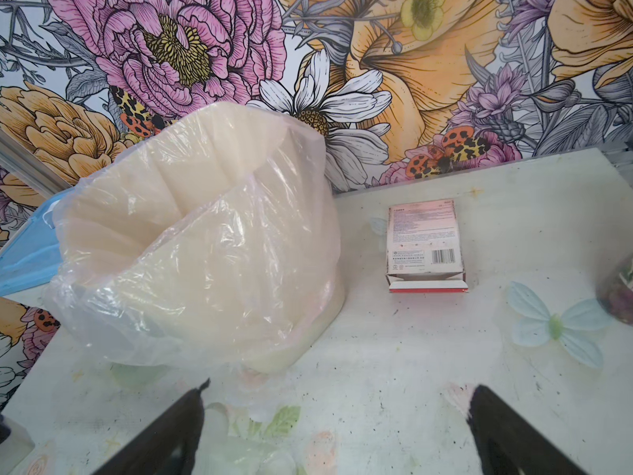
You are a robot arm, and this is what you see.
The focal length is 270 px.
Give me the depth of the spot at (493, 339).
~30.8 cm
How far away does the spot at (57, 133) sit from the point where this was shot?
~59.4 cm
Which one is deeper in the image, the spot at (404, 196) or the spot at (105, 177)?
the spot at (404, 196)
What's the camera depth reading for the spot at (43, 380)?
~52.9 cm
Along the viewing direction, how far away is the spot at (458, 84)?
~43.1 cm
